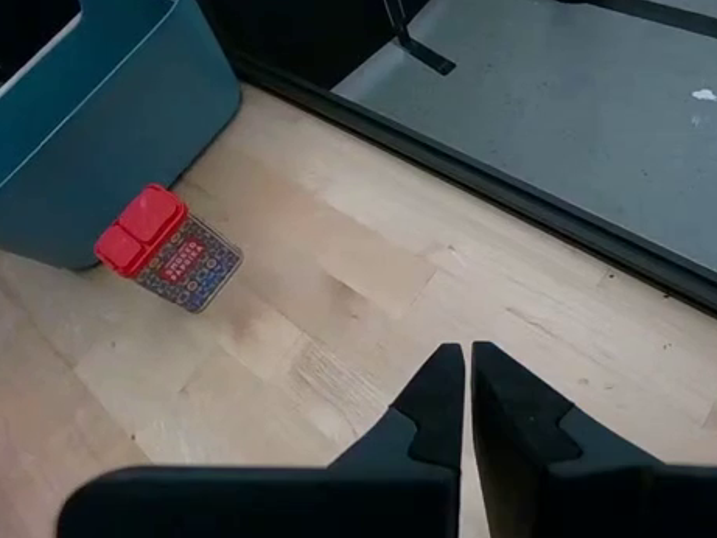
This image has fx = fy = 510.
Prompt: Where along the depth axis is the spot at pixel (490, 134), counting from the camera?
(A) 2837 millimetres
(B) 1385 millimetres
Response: B

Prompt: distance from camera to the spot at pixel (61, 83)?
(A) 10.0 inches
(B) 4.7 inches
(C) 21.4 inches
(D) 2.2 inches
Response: C

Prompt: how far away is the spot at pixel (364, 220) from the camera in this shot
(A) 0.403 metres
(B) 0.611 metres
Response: A

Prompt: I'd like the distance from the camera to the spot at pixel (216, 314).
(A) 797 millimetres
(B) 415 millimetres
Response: B

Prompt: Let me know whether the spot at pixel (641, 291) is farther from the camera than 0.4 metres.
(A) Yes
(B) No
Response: B

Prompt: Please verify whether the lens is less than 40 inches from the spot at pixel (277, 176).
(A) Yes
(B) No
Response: A

